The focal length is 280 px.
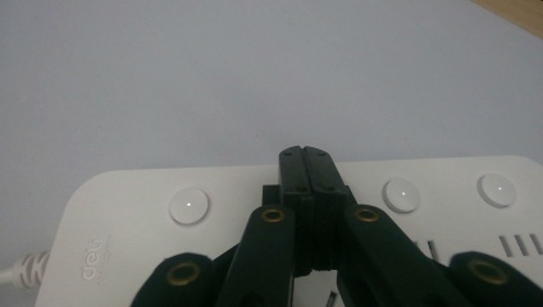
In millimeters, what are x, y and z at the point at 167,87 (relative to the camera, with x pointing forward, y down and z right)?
(173, -41, -65)

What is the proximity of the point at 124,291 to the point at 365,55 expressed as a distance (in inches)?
7.59

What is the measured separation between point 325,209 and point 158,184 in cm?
6.9

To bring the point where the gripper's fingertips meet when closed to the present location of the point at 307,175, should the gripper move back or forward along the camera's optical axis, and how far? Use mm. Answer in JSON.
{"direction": "back", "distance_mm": 29}

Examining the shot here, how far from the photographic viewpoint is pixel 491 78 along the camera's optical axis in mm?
192

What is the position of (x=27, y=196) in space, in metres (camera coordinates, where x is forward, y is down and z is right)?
(0.137, 0.021, -0.120)

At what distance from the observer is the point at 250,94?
0.174 metres

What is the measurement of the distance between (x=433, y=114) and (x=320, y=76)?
0.075 m

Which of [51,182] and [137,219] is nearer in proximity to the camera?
[137,219]

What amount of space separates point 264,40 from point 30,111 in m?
0.151

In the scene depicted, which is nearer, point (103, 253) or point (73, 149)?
point (103, 253)

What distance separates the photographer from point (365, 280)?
2.31 inches

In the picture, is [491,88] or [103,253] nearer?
[103,253]

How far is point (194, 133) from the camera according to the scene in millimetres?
159

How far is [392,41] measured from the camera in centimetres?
20.4

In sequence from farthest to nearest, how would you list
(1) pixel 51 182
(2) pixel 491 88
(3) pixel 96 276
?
(2) pixel 491 88
(1) pixel 51 182
(3) pixel 96 276

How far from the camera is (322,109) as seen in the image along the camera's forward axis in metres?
0.172

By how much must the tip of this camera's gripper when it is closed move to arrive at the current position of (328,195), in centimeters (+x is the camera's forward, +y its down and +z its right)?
(-3.9, 0.5, 0.6)

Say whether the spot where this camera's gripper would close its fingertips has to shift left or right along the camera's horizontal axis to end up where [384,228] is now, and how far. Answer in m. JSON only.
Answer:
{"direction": "right", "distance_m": 0.018}

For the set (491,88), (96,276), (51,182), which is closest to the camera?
(96,276)

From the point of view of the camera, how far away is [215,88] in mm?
175

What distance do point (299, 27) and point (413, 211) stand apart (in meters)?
0.155

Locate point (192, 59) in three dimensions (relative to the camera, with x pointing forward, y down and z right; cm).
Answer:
(18.5, -6.3, -5.2)

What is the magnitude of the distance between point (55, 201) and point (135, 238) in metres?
0.068

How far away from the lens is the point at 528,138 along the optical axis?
6.71 inches

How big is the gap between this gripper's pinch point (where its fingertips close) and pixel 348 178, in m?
0.024

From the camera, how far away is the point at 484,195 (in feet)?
0.375
